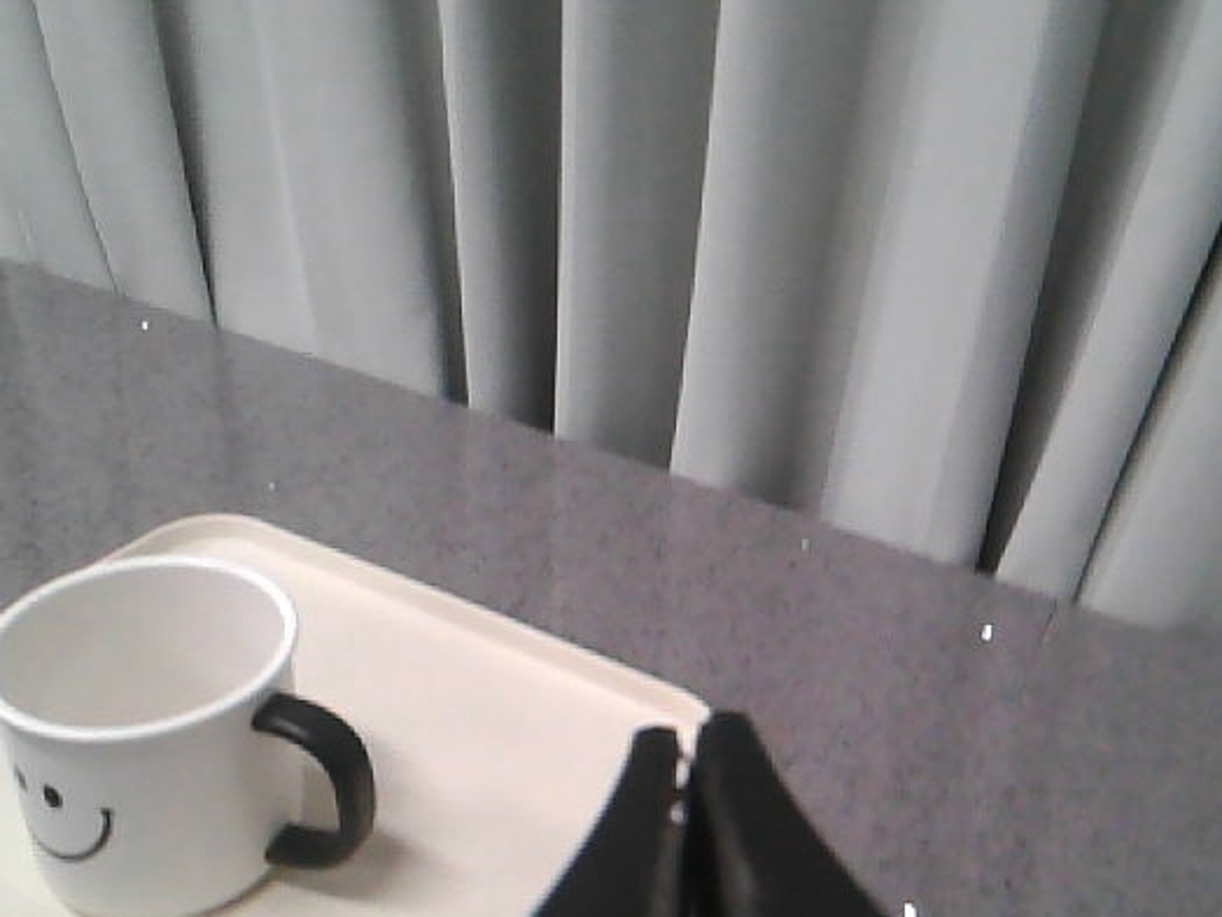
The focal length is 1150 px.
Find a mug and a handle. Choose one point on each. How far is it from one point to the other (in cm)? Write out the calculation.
Mug: at (134, 682), depth ≈ 41.4 cm
Handle: at (288, 717), depth ≈ 36.3 cm
Difference in the image plane ≈ 7.2 cm
Depth difference = 41.4 - 36.3 = 5.1 cm
Straight-line distance = √(difference in the image plane² + depth difference²) = √(7.2² + 5.1²) = 8.8 cm
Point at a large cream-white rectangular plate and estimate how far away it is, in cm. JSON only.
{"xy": [495, 724], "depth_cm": 47.8}
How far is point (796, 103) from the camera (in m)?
0.572
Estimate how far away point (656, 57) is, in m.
0.614
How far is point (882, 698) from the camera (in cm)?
52.2
